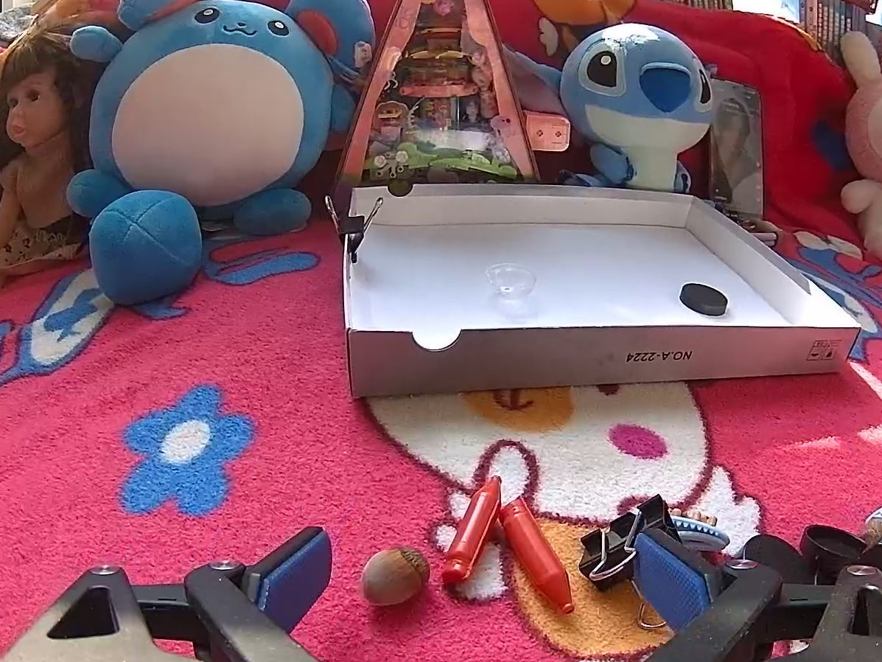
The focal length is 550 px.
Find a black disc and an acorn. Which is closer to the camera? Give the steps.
Black disc: at (704, 298), depth: about 34.2 cm
Acorn: at (396, 575), depth: about 16.1 cm
Compare the depths: 16.1 < 34.2
Answer: acorn
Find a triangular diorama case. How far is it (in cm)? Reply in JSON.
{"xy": [446, 85], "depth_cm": 39.2}
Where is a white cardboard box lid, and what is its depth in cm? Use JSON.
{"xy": [586, 372], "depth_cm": 25.9}
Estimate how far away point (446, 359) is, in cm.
23.9
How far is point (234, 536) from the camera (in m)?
0.181
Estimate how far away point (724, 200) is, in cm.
52.3
